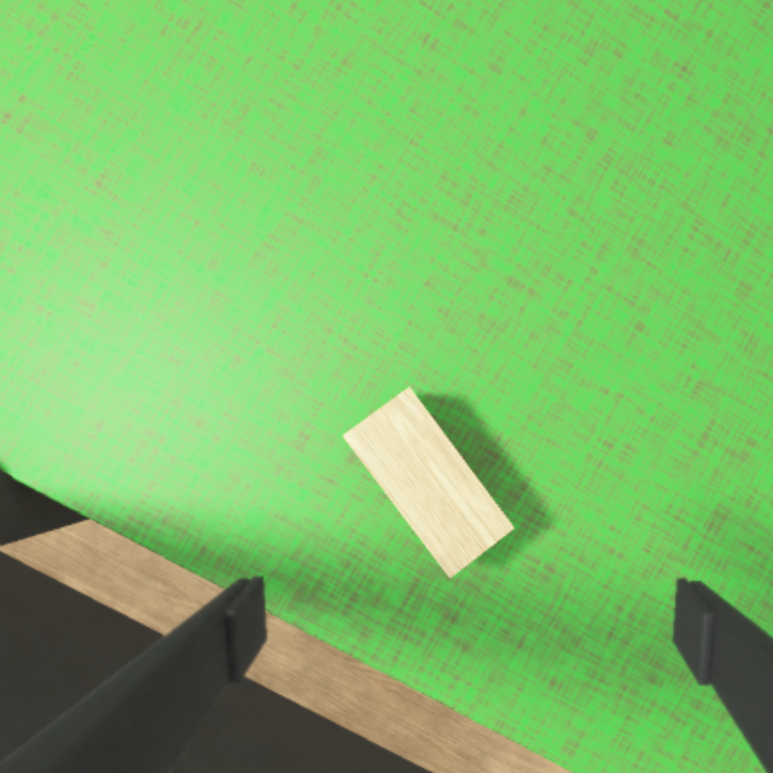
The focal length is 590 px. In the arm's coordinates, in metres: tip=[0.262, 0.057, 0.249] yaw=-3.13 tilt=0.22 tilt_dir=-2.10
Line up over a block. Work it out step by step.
Block: at (428, 481)
Spot straight below the gripper: (422, 480)
Gap right in the image ~ 0.003 m
Gap up in the image ~ -0.001 m
Image right, in the arm's axes = (cos(yaw), sin(yaw)) = (cos(-3.13), sin(-3.13)) = (-1.000, -0.012)
Image up, in the arm's axes = (-sin(yaw), cos(yaw)) = (0.012, -1.000)
Move = gap right * image right + gap up * image up = 0.003 * (-1.000, -0.012) + (-0.001) * (0.012, -1.000) = (-0.003, 0.001) m
Goal = tip + move = (0.262, 0.057) + (-0.003, 0.001) = (0.259, 0.058) m
Length of the move = sqrt((-0.003)**2 + 0.001**2) = 0.003 m
Already lined up (within 0.02 m)? 0.003 < 0.02, so yes
